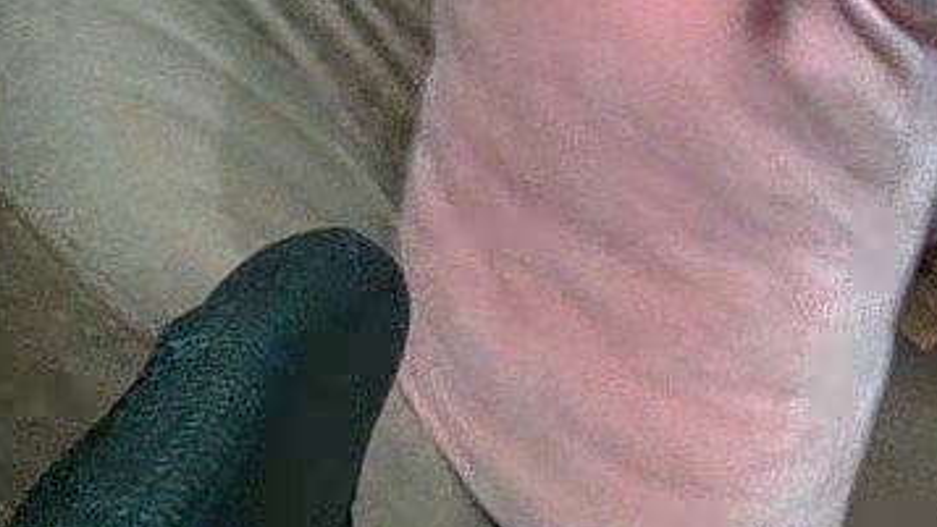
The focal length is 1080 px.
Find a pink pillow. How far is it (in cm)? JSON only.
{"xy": [691, 100], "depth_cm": 36.0}
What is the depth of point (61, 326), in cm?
36.4
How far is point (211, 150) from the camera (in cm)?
48.3
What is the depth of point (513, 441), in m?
0.46
